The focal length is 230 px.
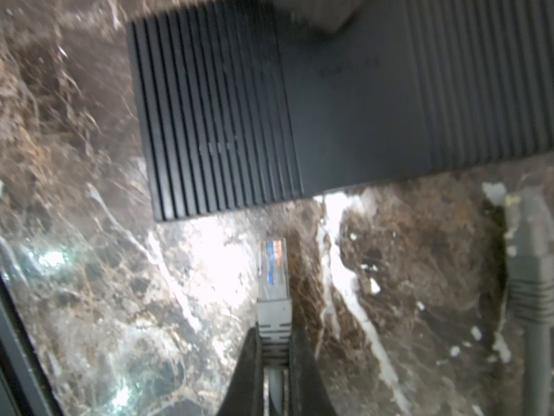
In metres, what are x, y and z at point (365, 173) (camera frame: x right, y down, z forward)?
(0.036, -0.013, 0.095)

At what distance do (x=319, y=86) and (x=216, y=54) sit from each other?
4.7 centimetres

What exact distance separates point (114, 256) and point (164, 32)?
99 millimetres

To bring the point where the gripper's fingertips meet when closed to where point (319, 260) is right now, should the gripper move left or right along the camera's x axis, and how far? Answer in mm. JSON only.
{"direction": "right", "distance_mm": 19}

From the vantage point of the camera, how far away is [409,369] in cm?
9.5

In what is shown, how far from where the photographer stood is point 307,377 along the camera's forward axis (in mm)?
67

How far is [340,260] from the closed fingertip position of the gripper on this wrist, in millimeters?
40

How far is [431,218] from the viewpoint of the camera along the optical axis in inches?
3.67

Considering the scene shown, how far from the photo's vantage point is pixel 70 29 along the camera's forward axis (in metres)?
0.111

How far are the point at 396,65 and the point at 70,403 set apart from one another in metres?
0.209

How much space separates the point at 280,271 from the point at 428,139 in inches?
2.99

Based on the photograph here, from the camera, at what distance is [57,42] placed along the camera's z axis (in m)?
0.112

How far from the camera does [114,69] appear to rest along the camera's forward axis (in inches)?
4.29

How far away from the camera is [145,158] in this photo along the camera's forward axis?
106 mm

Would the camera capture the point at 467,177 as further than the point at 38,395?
No

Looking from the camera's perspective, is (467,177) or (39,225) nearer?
(467,177)

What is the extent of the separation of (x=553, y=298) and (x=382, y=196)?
66mm

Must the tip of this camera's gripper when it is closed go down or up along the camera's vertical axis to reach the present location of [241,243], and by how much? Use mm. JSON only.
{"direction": "up", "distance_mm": 35}

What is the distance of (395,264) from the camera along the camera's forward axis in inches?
3.74

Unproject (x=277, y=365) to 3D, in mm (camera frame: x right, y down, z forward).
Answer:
(0, 52, 82)

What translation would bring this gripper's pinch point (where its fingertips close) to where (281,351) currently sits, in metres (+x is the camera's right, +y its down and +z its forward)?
(0.003, -0.002, -0.012)

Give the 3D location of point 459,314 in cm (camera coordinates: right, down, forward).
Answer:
(7.2, 4.0, 9.3)

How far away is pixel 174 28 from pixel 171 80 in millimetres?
22

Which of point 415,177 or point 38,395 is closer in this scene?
point 415,177

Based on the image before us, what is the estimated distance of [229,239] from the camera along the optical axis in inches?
4.06
